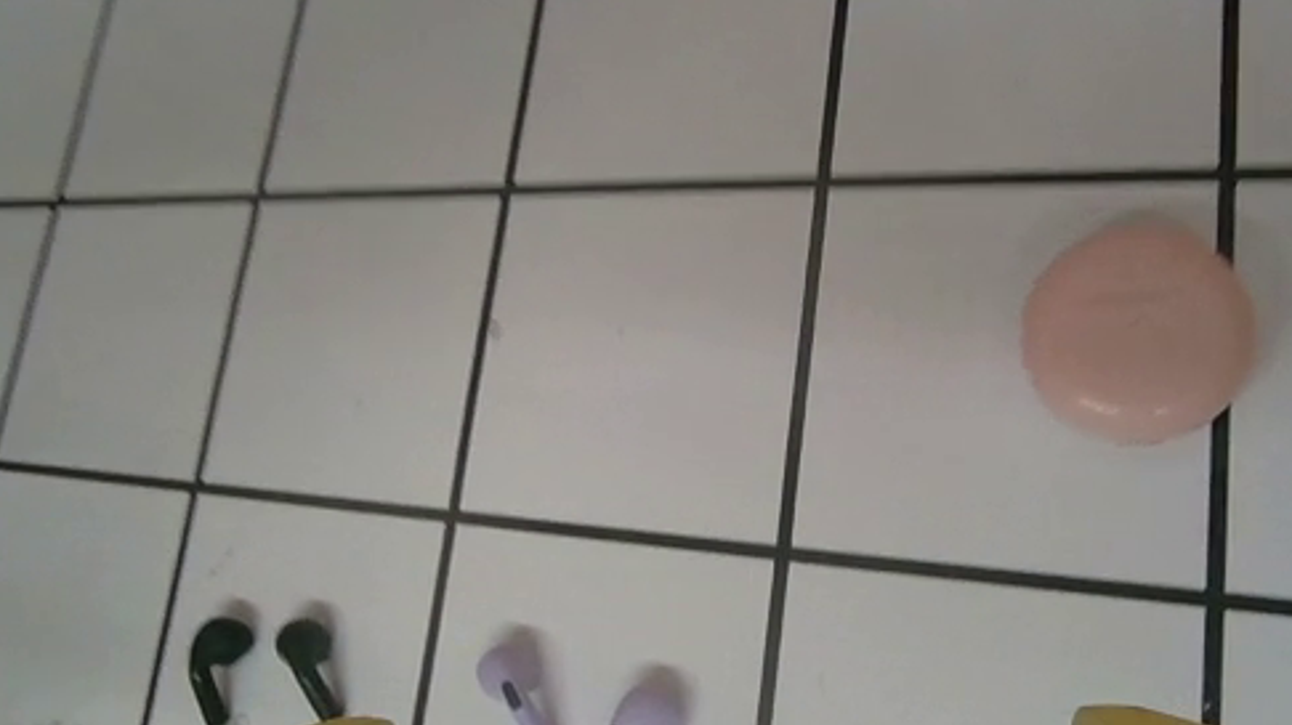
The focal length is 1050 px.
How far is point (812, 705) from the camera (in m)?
0.255
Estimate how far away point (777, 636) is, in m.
0.262
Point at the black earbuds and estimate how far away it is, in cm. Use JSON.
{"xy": [307, 654], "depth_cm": 30.0}
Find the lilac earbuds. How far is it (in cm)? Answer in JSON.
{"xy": [522, 699], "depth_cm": 27.1}
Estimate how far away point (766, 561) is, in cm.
26.7
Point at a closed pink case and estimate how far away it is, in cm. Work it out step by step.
Location: (1139, 325)
Edge pixels: (1057, 416), (1219, 254)
Size in pixels = √((1219 − 1057)² + (416 − 254)²) = 229 px
Physical size ≈ 4.9 cm
Depth = focal length × physical size / size in pixels = 1050 × 4.9 / 229 = 22.5 cm
